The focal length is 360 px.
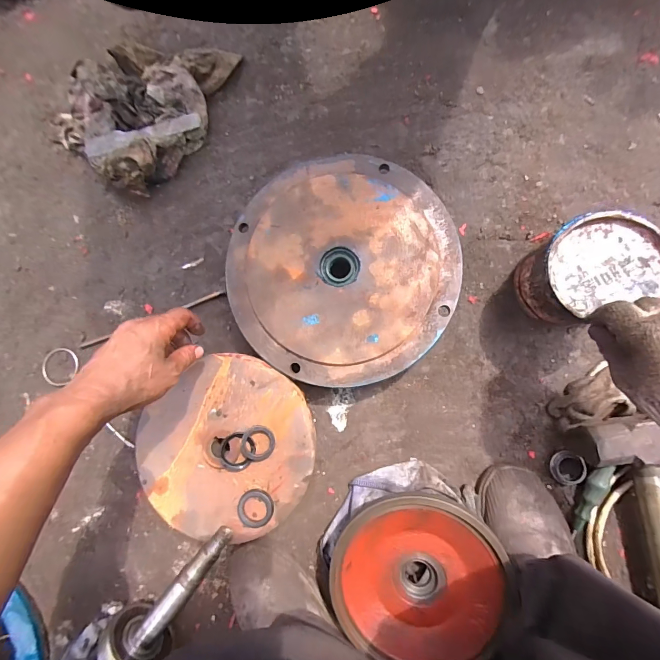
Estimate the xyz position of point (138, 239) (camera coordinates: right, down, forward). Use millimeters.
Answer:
(-298, -141, 560)

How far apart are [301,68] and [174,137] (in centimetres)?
22.2

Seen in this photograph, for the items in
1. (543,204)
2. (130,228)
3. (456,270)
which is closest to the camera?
(456,270)

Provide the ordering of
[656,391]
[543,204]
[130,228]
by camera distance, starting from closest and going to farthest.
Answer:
[656,391]
[543,204]
[130,228]

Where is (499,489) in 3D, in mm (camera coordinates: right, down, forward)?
(213, 200, 453)

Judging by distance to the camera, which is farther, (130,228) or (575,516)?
(130,228)

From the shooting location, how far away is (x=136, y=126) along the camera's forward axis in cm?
52.5

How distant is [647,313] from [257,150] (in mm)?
527

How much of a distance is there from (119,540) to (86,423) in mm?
347

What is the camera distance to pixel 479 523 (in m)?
0.410

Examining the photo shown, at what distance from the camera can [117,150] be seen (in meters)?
0.516

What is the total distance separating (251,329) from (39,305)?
0.373 m

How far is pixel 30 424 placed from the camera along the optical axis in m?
0.278

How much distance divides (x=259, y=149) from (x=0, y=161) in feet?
1.408

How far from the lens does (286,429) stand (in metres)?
0.463

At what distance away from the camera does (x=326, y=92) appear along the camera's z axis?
0.546 meters

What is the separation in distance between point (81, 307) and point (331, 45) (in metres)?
0.558

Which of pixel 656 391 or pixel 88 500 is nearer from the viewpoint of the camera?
pixel 656 391

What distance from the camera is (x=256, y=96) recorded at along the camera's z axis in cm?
56.0

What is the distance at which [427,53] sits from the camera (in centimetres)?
53.1

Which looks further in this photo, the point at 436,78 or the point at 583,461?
the point at 436,78

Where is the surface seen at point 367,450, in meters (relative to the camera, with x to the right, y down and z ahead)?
(0.052, 0.167, 0.500)

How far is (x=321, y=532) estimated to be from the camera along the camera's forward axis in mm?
499
